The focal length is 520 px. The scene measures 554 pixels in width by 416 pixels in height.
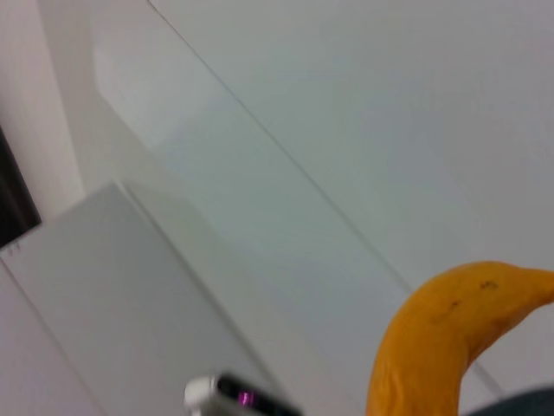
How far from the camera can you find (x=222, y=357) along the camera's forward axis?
1.271 meters

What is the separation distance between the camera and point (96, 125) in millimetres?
1152

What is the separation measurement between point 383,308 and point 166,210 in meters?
0.611

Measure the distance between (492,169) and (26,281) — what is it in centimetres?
117.9

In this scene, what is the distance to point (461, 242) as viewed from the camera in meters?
0.496

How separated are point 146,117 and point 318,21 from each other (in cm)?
51.1

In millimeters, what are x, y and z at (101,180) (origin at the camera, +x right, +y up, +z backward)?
(-478, 78, -1392)

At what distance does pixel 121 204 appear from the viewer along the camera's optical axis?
135.4 cm

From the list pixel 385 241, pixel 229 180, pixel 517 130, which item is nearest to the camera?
pixel 517 130

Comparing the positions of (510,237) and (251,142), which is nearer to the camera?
(510,237)

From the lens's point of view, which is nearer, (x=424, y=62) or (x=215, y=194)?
(x=424, y=62)

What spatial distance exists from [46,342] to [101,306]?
0.144 m

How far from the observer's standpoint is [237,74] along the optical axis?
2.040ft

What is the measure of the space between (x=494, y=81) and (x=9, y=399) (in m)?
1.227

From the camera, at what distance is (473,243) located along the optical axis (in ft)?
1.591

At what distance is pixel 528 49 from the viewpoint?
1.147 feet

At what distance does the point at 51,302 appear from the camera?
4.164 feet

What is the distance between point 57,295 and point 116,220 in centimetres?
22.6

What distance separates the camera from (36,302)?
126.5 cm

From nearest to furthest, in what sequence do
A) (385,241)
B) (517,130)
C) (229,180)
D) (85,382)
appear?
1. (517,130)
2. (385,241)
3. (229,180)
4. (85,382)

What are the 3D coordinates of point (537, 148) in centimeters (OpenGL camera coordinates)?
(18.5, 4.5, -38.5)

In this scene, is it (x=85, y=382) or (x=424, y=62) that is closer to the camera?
(x=424, y=62)

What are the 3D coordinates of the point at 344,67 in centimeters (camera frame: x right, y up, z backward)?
(5.7, 13.1, -48.3)
